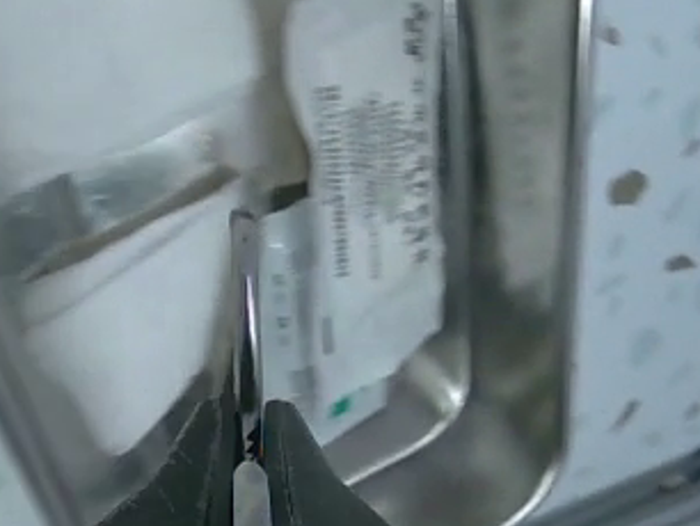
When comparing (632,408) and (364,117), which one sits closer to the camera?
(364,117)

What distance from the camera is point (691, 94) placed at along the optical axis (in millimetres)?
323

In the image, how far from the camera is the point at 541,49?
231 mm

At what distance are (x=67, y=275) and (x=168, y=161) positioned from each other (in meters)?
0.038

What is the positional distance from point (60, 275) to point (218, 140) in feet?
0.169

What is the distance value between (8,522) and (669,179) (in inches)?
10.06

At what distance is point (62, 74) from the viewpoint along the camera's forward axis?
188mm

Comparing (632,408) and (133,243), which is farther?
(632,408)

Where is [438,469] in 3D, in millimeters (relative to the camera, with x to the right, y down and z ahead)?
(32, 76, 330)

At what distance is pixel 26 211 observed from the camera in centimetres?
20.7

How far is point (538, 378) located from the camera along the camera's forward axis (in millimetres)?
298

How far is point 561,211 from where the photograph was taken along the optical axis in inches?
9.80

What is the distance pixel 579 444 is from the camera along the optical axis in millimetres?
399

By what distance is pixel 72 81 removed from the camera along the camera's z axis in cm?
19.0

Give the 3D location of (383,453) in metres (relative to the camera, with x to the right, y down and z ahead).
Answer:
(0.012, 0.069, 0.326)

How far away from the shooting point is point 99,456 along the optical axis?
25.1cm

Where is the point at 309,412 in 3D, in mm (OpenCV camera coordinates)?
(-13, 46, 277)

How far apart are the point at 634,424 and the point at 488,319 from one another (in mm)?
146

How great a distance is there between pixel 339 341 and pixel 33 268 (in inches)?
3.65

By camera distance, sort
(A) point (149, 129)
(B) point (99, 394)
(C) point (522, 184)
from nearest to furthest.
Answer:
1. (A) point (149, 129)
2. (B) point (99, 394)
3. (C) point (522, 184)

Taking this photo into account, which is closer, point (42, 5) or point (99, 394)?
point (42, 5)

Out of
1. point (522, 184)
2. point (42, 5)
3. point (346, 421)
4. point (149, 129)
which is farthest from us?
point (346, 421)
